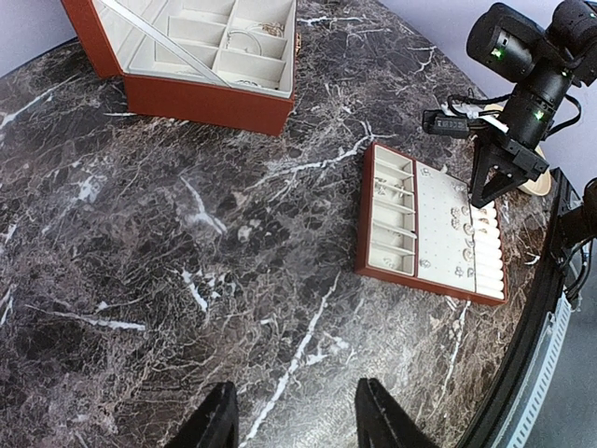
What's the depth of the point at (548, 217) in this frame (centimetres)? Answer in a sentence.

The depth is 47.4 cm.

Give me the depth of the point at (242, 263). Report lengths in centimetres. Answer in a sentence.

The camera is 28.2 cm from the point at (242, 263).

is the camera less than 18 cm away from the point at (417, 283)
Yes or no?

no

Which one is closer to the lens, the point at (98, 168) or the point at (183, 396), in this image? Answer in a sentence.

That's the point at (183, 396).

I'd like to know which is nearer the camera: the point at (291, 21) or the point at (186, 258). Tell me briefly.

Closer: the point at (186, 258)

